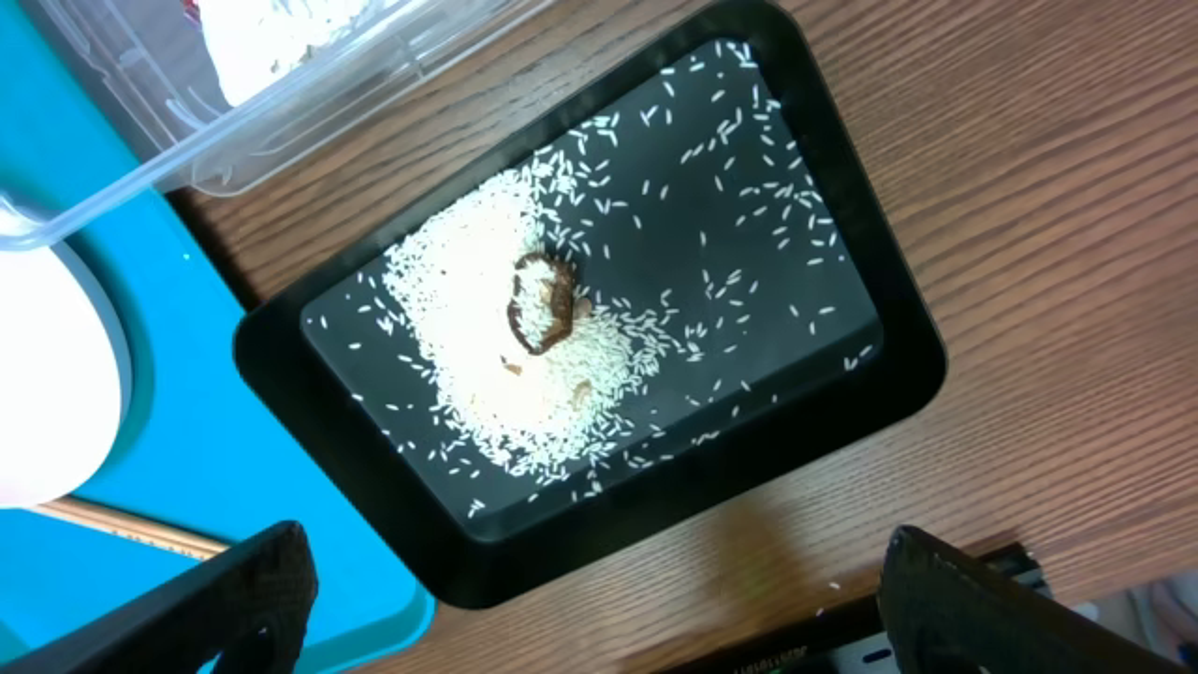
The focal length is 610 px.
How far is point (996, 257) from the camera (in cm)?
27.6
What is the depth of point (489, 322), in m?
0.296
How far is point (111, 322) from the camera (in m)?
0.298
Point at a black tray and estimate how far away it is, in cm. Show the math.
Position in the image: (837, 380)
Edges: (495, 148), (672, 522)
Size in pixels = √((672 − 495)² + (522 − 148)²) = 414 px
Real size ≈ 19.4 cm
Depth = focal length × real size / size in pixels = 610 × 19.4 / 414 = 28.6 cm
